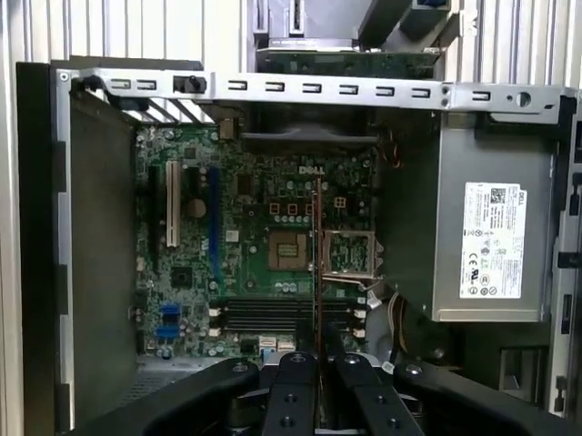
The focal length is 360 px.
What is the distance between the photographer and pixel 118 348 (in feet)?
1.122

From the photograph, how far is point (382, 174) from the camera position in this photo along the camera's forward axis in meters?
0.371

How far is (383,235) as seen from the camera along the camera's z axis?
1.170 feet

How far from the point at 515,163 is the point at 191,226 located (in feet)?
0.956

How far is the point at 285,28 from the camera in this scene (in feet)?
1.198

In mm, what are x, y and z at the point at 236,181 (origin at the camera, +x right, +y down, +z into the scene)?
(-57, -43, 372)

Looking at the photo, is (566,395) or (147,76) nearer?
(147,76)

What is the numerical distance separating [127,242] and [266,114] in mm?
213

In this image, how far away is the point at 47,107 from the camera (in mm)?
212

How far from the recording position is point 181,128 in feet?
1.201

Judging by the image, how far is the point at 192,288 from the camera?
14.92 inches

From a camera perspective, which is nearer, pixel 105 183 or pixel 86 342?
pixel 86 342

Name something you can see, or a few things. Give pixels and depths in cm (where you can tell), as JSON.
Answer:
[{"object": "ram", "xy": [316, 263]}, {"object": "power supply", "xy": [492, 241], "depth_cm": 24.0}]

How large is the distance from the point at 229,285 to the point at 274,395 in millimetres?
299

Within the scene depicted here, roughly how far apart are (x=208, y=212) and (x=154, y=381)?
7.32 inches

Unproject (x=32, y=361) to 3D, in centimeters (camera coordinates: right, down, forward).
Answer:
(-16.1, 8.6, 22.0)

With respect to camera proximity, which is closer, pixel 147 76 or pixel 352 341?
pixel 147 76

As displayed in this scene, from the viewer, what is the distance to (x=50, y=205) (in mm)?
217
